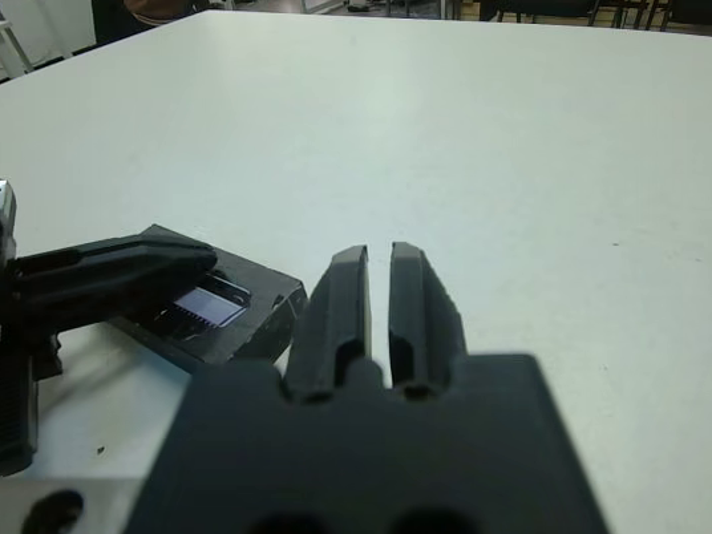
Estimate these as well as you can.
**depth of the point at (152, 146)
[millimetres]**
~389 millimetres

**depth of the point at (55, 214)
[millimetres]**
~314 millimetres

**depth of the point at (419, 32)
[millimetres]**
~566 millimetres

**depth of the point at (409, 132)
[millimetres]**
~345 millimetres

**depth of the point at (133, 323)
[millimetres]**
~192 millimetres

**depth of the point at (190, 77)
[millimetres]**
~542 millimetres

